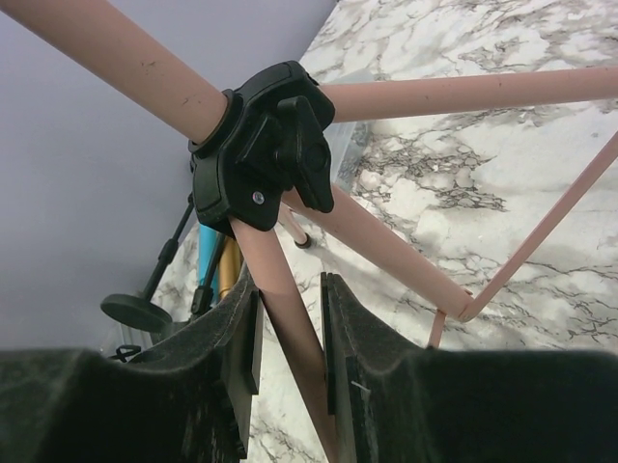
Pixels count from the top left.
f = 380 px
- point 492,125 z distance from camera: 0.349 meters
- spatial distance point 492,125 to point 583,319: 0.193 meters
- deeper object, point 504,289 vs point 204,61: Point 204,61
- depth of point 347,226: 0.168 meters
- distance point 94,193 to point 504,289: 0.688 meters
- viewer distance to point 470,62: 0.408 meters
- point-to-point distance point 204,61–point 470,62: 0.500 meters
